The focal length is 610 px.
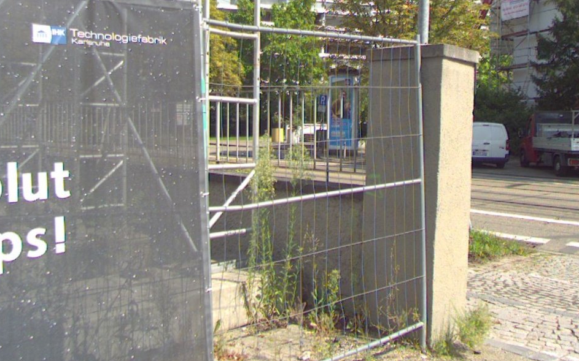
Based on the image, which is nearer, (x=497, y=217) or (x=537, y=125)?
(x=497, y=217)

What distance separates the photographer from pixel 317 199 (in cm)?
487

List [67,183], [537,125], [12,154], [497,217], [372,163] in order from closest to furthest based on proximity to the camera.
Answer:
[12,154], [67,183], [372,163], [497,217], [537,125]

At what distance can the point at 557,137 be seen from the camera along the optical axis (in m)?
21.4

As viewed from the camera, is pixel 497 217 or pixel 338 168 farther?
pixel 497 217

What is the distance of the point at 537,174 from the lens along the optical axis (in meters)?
20.9

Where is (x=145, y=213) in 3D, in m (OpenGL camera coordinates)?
(-1.56, -0.34, -6.55)

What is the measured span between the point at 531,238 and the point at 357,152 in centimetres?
589

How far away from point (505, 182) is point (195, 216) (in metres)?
13.2

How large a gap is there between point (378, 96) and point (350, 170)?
28.3 inches

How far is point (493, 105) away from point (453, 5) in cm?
721

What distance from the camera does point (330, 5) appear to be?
93.9ft

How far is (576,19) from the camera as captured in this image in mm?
25534

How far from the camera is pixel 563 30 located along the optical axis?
26.5 metres

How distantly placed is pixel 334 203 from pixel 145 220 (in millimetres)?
2593

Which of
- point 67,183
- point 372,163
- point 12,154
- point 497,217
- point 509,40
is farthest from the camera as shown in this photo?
point 509,40

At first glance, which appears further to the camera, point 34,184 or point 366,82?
point 366,82

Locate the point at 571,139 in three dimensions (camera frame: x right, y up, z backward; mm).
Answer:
(9127, 1308, -20180)

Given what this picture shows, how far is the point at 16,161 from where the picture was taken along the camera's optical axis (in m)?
2.26

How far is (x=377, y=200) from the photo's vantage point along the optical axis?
440cm

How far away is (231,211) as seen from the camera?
219 inches

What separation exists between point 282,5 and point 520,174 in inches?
1332

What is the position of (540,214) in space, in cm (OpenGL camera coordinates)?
(464, -58, -1164)
